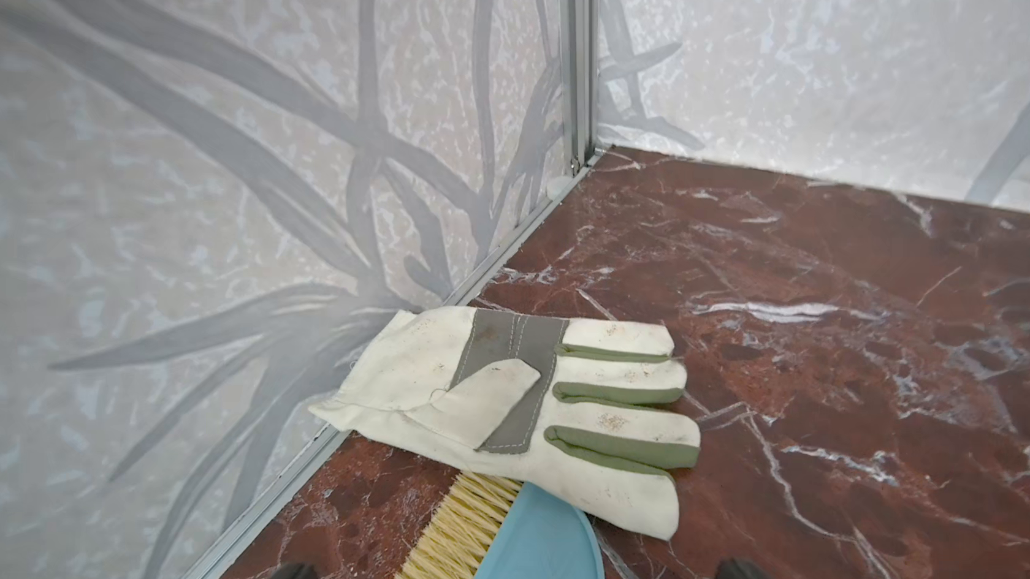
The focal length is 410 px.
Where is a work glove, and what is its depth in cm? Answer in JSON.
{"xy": [507, 394], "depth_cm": 27.8}
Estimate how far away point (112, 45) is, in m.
0.190
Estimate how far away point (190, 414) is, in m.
0.267
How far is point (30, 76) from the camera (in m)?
0.174
